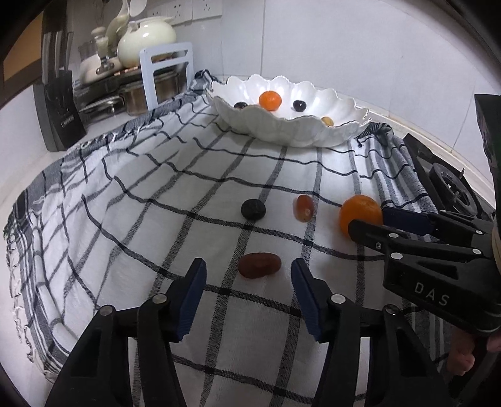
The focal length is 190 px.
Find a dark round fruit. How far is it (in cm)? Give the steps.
Position in the image: (253, 209)
Edge pixels: (240, 210), (265, 210)
Span in the image = 265 - 240 = 25 px
Physical span ≈ 2.3 cm
Depth = focal length × physical span / span in the image = 190 × 2.3 / 25 = 17.5 cm
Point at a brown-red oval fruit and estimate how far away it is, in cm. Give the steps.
Position in the image: (259, 269)
Edge pixels: (237, 268), (281, 261)
Span in the image = √((281 - 237)² + (268 - 261)²) = 45 px
Physical span ≈ 3.3 cm
Depth = focal length × physical span / span in the image = 190 × 3.3 / 45 = 13.9 cm
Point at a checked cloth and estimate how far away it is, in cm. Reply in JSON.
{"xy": [150, 194], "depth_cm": 19.5}
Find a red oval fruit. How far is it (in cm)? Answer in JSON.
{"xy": [303, 207], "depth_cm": 17.6}
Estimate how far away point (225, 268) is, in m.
0.145
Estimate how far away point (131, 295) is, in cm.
12.2
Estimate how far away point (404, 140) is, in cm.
23.5
